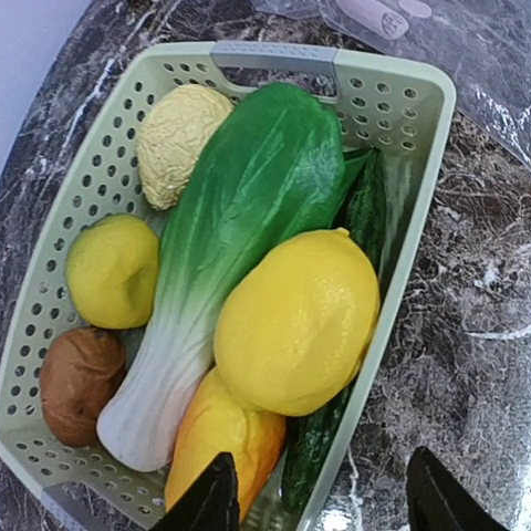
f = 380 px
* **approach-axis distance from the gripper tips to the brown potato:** 3.6 inches
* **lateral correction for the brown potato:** left
